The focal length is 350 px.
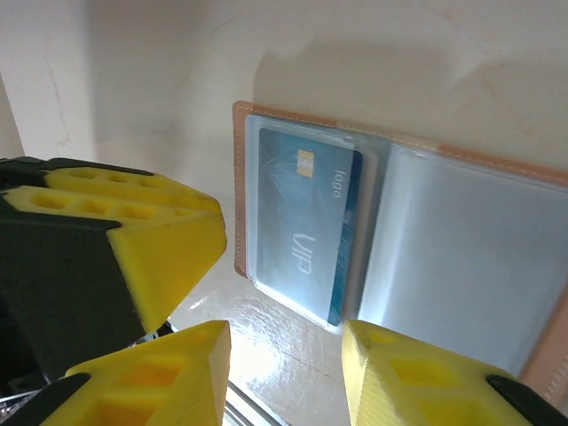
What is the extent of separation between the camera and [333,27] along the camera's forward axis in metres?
0.13

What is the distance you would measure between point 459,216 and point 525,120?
36 millimetres

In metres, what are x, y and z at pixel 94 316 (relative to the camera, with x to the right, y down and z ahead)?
(-0.056, 0.031, 0.104)

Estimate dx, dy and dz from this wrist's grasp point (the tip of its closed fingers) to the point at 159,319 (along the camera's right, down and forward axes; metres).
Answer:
(-0.040, 0.000, 0.016)

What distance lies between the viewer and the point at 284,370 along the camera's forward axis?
228mm

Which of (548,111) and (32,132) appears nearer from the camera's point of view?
(548,111)

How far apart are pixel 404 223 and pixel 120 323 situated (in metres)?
0.10

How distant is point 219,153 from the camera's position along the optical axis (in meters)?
0.20

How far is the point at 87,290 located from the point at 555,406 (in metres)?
0.15

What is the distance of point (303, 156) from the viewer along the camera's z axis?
0.15 m

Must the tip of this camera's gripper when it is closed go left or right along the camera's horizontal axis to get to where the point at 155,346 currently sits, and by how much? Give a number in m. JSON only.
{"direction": "left", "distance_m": 0.028}

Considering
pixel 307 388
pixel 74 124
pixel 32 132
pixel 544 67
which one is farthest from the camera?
pixel 32 132

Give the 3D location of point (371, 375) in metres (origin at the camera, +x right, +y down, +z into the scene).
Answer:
(0.017, 0.031, 0.065)

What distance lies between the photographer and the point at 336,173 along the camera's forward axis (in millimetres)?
138

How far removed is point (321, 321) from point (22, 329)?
12.0cm

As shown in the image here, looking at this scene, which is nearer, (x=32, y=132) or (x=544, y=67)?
(x=544, y=67)

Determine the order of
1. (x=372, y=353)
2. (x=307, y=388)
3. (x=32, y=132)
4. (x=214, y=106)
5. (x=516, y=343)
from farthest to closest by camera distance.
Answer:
1. (x=32, y=132)
2. (x=307, y=388)
3. (x=214, y=106)
4. (x=516, y=343)
5. (x=372, y=353)

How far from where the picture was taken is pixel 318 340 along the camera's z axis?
19.6 centimetres

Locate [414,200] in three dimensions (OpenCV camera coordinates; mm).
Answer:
(48, -5, 125)

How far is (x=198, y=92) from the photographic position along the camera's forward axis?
19.9cm

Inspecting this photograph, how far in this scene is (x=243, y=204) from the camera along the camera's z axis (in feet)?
0.63

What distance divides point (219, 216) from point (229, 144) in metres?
0.08

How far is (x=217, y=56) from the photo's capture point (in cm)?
18.0

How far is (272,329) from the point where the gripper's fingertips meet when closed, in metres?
0.14

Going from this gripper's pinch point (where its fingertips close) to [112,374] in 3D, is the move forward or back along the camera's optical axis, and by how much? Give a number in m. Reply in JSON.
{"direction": "back", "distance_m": 0.030}

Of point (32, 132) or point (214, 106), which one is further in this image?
point (32, 132)

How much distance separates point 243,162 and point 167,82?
0.08 meters
